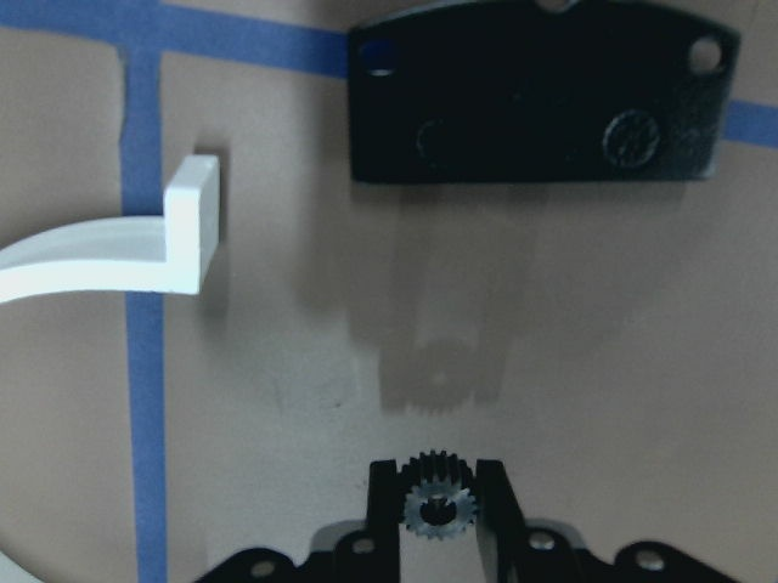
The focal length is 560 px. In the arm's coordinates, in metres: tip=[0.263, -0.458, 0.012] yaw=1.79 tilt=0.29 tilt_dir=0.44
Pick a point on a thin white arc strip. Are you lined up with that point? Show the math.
Thin white arc strip: at (128, 254)
Spot straight below the gripper: (436, 495)
Error right in the image ≈ -0.070 m
Error up in the image ≈ 0.076 m
Image right, in the arm's axes = (cos(yaw), sin(yaw)) = (cos(1.79), sin(1.79)) = (-0.217, 0.976)
Image up, in the arm's axes = (-sin(yaw), cos(yaw)) = (-0.976, -0.217)
Move = error right × image right + error up × image up = -0.070 × (-0.217, 0.976) + 0.076 × (-0.976, -0.217) = (-0.059, -0.085) m
Goal = tip + move = (0.263, -0.458) + (-0.059, -0.085) = (0.204, -0.543) m
Distance to move = √((-0.059)² + (-0.085)²) = 0.103 m
Lined up (within 0.02 m)? 0.103 ≥ 0.02, so no
